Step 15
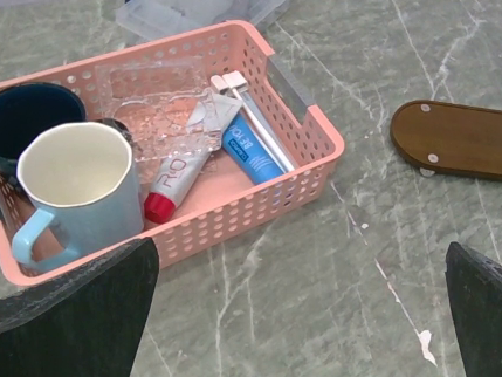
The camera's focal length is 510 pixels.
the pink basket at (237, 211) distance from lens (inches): 18.0
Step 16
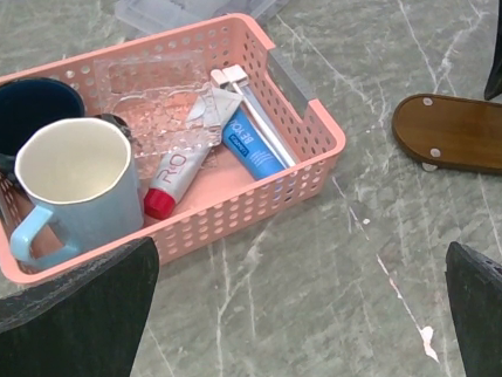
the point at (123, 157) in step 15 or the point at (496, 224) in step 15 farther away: point at (496, 224) in step 15
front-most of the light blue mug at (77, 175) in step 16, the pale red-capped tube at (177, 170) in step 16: light blue mug
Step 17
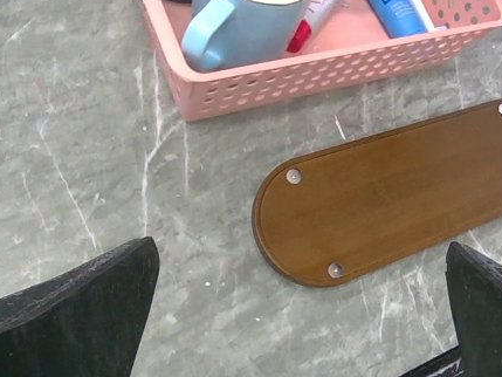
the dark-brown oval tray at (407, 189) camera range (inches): 15.7
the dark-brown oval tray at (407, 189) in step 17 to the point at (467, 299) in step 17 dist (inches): 11.4
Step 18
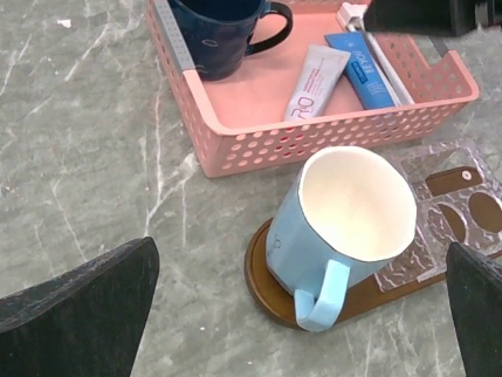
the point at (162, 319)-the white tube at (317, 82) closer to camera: point at (162, 319)
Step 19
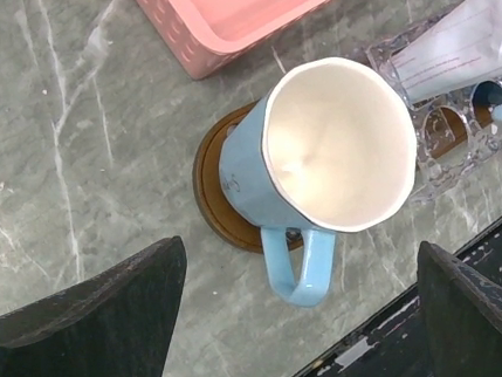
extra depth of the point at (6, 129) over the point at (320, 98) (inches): 2.4
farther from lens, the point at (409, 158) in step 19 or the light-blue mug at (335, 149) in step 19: light-blue mug at (335, 149) in step 19
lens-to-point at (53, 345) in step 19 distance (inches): 3.2
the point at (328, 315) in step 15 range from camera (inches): 18.1
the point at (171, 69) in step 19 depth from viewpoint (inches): 14.0
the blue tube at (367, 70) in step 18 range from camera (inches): 21.5
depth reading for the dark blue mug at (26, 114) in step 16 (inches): 19.3
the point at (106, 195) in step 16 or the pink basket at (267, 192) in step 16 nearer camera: point at (106, 195) in step 16
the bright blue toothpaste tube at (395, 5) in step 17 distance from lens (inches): 17.9
